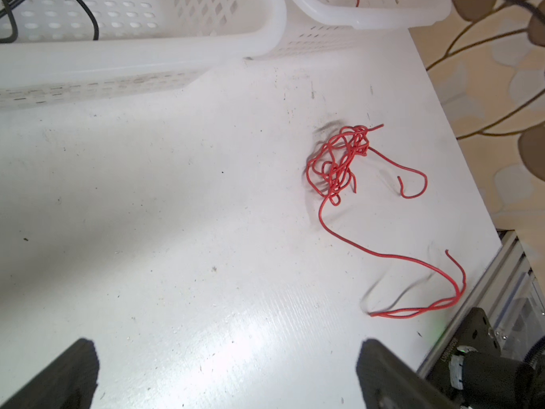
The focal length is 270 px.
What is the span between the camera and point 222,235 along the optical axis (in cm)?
24.1

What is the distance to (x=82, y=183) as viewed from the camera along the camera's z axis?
0.182 metres

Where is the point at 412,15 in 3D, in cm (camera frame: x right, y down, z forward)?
(12.9, -16.8, 27.8)

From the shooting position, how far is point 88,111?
193mm

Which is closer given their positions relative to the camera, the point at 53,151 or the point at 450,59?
the point at 53,151

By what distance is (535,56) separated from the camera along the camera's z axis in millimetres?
477

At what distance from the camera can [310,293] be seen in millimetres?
286

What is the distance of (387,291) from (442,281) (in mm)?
118

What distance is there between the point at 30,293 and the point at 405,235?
0.410 metres

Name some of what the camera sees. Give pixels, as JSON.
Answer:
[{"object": "tangled red cable", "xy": [340, 161]}]

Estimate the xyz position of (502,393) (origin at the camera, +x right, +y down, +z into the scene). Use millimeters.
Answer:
(234, 184, 322)

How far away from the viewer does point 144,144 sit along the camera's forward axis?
0.703ft

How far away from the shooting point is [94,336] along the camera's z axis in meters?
0.171

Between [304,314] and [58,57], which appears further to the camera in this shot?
[304,314]

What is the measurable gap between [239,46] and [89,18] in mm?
150

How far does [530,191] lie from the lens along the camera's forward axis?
0.543 metres

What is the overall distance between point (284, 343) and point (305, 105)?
0.809ft

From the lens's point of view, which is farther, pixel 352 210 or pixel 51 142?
pixel 352 210
